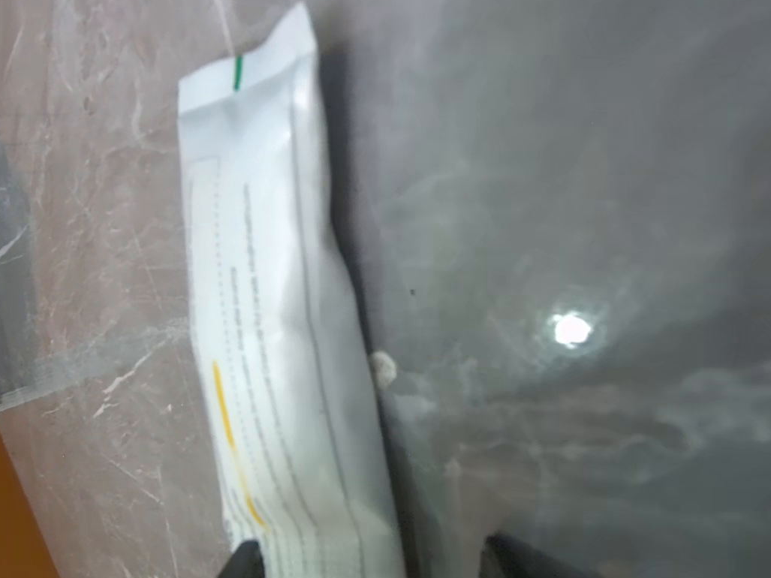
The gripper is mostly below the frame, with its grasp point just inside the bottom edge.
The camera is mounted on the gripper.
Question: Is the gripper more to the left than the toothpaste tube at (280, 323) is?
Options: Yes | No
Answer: No

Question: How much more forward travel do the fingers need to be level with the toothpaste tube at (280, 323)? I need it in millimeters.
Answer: 17 mm

